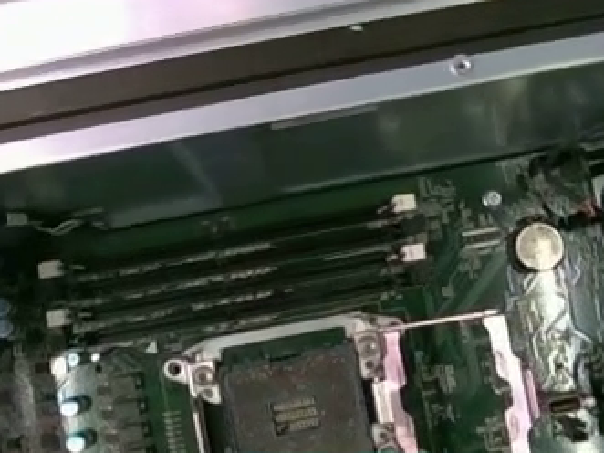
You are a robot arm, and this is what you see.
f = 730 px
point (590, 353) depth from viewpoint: 11.9 in
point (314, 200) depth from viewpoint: 12.3 in
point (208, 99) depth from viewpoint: 6.5 in
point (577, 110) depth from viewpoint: 10.2 in
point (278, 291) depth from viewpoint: 12.1 in
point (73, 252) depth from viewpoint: 12.2 in
